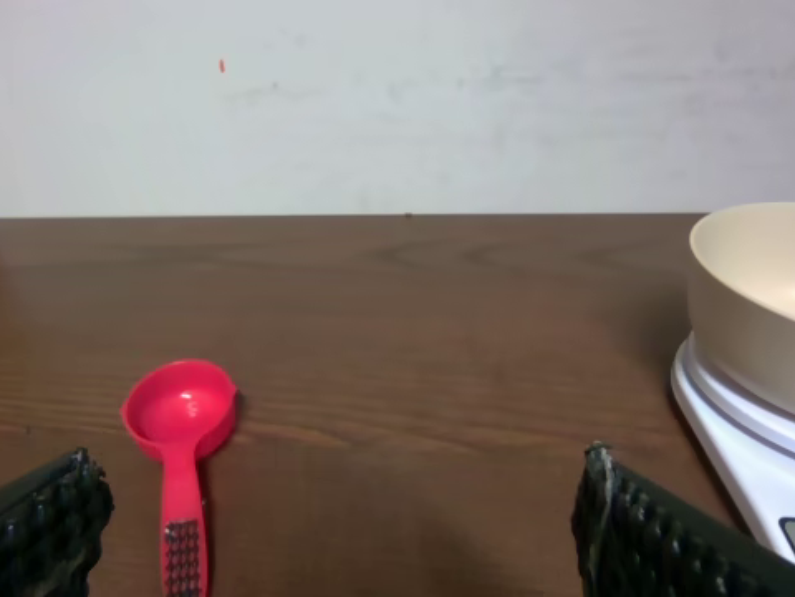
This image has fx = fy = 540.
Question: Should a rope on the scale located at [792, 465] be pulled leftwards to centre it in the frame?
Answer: Yes.

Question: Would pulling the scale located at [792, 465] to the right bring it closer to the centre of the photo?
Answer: No.

